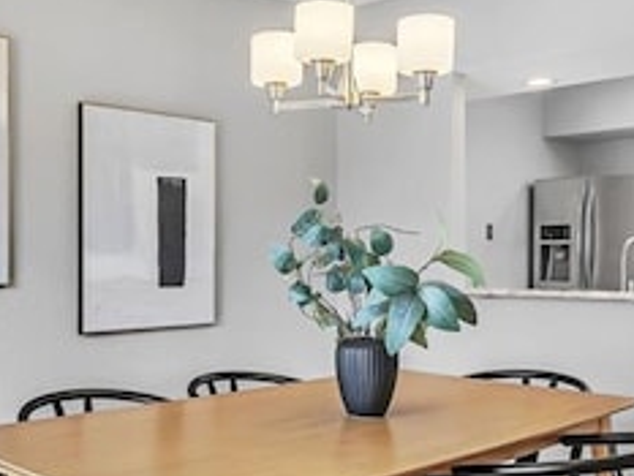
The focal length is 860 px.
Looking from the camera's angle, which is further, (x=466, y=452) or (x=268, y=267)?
(x=268, y=267)

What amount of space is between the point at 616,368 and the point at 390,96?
192 cm

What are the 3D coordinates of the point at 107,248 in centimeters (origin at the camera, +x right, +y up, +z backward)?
(-94, -5, -380)

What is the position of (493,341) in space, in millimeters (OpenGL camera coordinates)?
(839, -502, -4197)

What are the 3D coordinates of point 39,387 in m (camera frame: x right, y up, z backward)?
(-1.19, -0.64, -3.56)

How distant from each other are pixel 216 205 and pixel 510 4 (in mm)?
1668

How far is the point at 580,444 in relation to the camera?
2138 millimetres

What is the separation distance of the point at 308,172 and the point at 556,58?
1.42 m

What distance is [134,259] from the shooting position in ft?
12.8

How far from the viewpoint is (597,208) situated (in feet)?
19.2

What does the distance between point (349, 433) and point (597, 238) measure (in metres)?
4.19

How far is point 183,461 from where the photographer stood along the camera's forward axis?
5.83 feet

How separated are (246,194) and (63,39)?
4.04 ft

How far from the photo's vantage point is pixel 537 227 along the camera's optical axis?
20.0ft

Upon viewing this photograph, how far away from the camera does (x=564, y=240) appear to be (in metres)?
5.98

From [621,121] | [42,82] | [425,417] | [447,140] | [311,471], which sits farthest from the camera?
[621,121]

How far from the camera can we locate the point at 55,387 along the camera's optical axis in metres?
3.62

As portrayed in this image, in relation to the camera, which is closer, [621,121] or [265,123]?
[265,123]

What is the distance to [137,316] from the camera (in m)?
3.90

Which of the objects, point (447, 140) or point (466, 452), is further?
point (447, 140)

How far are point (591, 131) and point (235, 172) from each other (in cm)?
287

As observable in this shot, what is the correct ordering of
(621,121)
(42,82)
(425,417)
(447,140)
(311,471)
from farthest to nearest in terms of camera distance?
(621,121) > (447,140) > (42,82) > (425,417) > (311,471)

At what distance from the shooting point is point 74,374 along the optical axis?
368 centimetres
